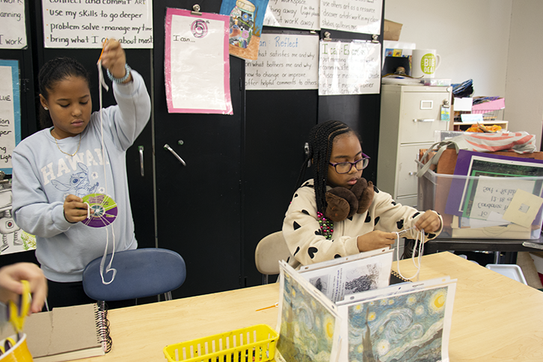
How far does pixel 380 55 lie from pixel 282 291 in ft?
7.94

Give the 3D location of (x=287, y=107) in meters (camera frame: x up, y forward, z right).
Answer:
(0.49, 2.70, 0.11)

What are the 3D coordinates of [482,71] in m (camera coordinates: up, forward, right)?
(1.13, 4.21, 2.18)

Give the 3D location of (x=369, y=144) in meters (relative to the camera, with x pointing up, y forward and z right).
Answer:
(0.27, 3.07, 0.73)

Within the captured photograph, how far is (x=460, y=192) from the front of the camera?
1916mm

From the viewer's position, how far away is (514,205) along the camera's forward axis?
1917mm

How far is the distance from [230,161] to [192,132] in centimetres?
30

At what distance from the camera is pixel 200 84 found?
2370 millimetres

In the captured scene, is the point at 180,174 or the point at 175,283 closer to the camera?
the point at 175,283

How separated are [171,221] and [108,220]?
3.37 feet

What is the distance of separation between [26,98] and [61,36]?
0.35 m

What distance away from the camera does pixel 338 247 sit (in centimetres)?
126

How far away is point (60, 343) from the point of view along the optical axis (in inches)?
42.5

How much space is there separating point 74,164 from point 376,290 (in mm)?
1194

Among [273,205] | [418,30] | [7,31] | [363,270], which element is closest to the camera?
[363,270]

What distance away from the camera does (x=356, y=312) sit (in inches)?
34.3

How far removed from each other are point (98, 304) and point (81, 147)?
61 cm

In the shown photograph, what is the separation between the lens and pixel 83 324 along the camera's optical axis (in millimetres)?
1169

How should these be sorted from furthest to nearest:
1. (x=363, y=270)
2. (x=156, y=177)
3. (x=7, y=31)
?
(x=156, y=177) → (x=7, y=31) → (x=363, y=270)

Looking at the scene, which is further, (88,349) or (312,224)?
(312,224)

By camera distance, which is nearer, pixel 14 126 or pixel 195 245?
pixel 14 126

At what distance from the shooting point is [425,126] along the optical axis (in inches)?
119

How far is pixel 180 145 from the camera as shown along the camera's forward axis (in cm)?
236
